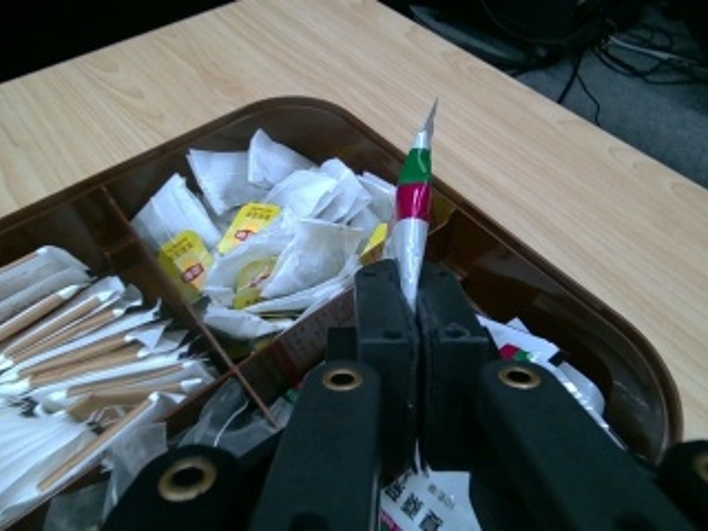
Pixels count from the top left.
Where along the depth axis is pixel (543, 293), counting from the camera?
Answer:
210 millimetres
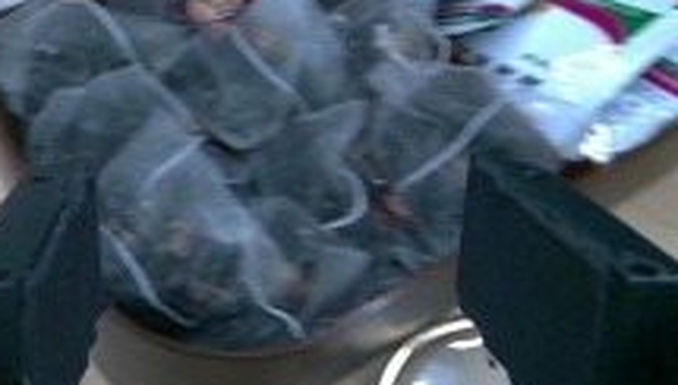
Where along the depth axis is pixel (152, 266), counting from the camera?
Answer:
151 millimetres
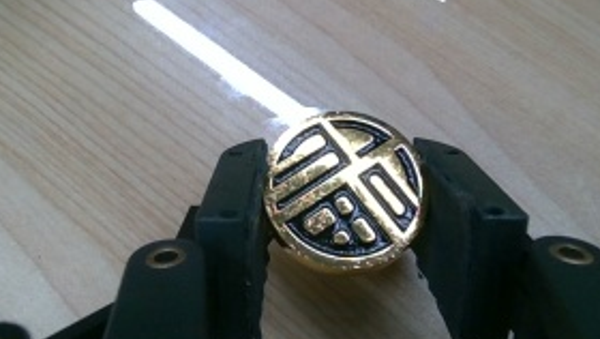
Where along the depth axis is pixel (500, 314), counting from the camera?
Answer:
72 millimetres
